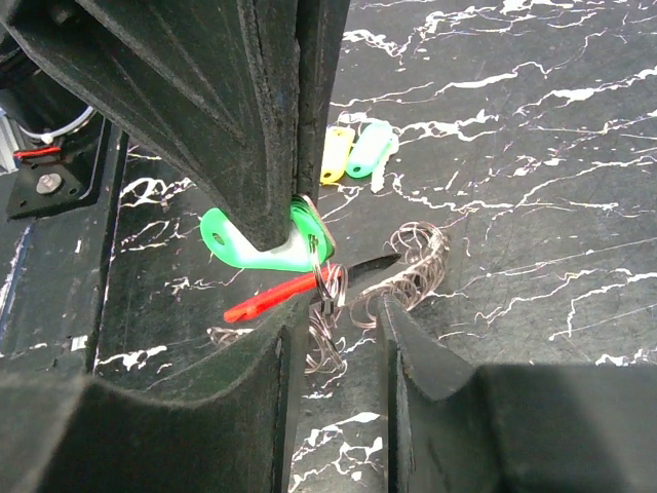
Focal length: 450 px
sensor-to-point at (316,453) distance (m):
0.218
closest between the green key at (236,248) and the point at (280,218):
point at (280,218)
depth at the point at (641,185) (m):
0.256
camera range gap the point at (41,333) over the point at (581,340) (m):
0.080
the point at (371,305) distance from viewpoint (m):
0.253
